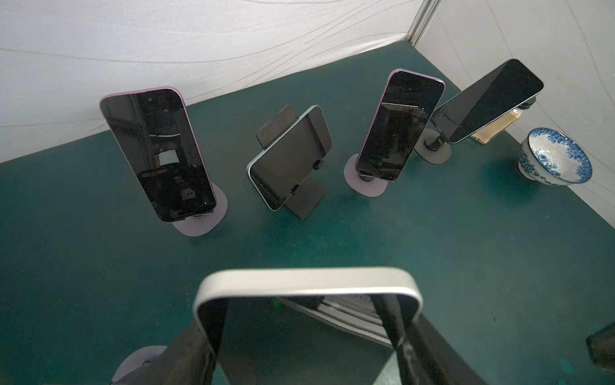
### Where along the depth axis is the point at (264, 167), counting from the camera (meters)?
0.270 meters

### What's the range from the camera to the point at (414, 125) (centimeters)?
30.4 centimeters

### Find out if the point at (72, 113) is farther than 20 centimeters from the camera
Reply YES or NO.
YES

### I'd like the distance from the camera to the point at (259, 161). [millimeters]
262 millimeters

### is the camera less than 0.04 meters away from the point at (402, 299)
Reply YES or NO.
NO

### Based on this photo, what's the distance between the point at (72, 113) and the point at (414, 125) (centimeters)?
52.5 centimeters

